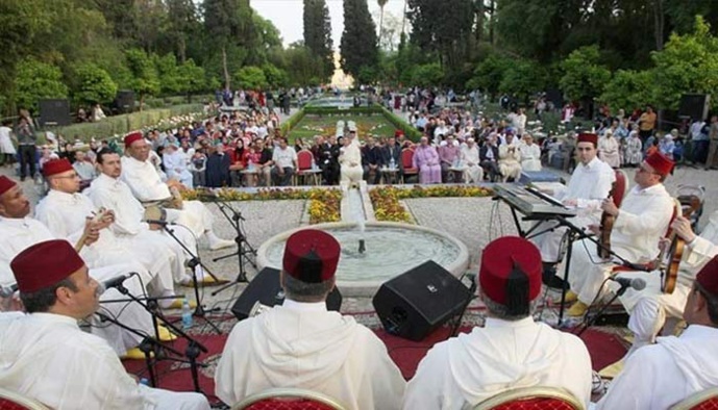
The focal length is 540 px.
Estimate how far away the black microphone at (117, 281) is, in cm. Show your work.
Edges: (102, 284), (133, 274)
Physical size across the view ~ 25.0 cm
Size in pixels = sqrt((133 - 102)**2 + (284 - 274)**2) = 33 px
Distance from the camera = focal length * physical size / size in pixels = 540 * 25.0 / 33 = 409.1 cm
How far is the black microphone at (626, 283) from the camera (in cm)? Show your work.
Edges: (611, 278), (646, 286)
Physical size across the view ~ 28.5 cm
Size in pixels = sqrt((646 - 611)**2 + (286 - 278)**2) = 36 px
Distance from the camera = focal length * physical size / size in pixels = 540 * 28.5 / 36 = 427.5 cm
